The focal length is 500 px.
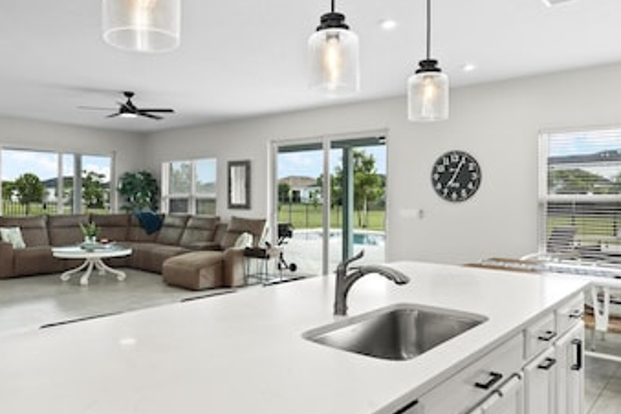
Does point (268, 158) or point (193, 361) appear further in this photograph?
point (268, 158)

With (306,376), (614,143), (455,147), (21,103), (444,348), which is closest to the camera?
(306,376)

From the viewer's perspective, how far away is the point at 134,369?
4.00ft

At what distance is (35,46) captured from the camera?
443 centimetres

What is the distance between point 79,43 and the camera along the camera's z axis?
4346 mm

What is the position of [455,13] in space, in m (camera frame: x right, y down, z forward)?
(1.05, -1.41, 3.70)

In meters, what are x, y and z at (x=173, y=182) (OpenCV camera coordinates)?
(-2.80, -0.50, 10.01)

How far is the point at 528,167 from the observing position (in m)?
5.51

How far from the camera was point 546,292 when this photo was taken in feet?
7.67

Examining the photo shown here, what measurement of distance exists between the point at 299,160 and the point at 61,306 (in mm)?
3980

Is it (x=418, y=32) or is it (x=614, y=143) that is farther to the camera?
(x=614, y=143)

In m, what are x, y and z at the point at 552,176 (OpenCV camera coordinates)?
(2.54, -0.32, 5.42)

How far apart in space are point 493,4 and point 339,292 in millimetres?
2671

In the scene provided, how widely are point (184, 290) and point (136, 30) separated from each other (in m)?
5.69

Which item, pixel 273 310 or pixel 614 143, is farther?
pixel 614 143

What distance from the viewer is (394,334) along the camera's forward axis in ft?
6.60

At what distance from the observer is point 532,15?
374 centimetres

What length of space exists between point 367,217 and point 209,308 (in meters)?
5.32

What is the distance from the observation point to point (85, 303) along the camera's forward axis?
573cm

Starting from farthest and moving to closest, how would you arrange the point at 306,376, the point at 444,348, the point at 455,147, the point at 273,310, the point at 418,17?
the point at 455,147 → the point at 418,17 → the point at 273,310 → the point at 444,348 → the point at 306,376

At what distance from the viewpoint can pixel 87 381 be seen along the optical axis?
113cm

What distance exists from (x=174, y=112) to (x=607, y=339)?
6.10m

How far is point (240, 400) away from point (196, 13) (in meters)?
3.27
